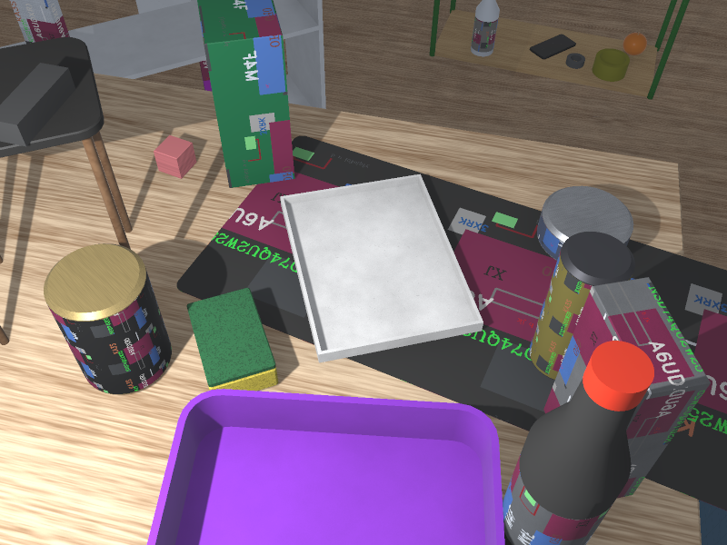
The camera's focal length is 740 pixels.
Range to the block at <174, 156>? Answer in m. Digits only. 0.755
how far the sponge at <233, 342> from the block at <174, 156>
Answer in m. Digits only. 0.246
Less than 0.43 m between the lens and pixel <204, 119>? No.
distance camera the sponge at <233, 342>
Answer in m. Digits only. 0.605
Work out how far pixel <410, 505> is from the camera's viewpoint. Answer in m. Digits only. 0.549
Determine the distance from the tray at <376, 268> to pixel <410, 505>. Answer in m. Digits only. 0.230
Find the depth of pixel <658, 391>. Answer in m. Digits only. 0.430
Depth reading at the tray at <376, 268>? Answer in m. Digits only. 0.695
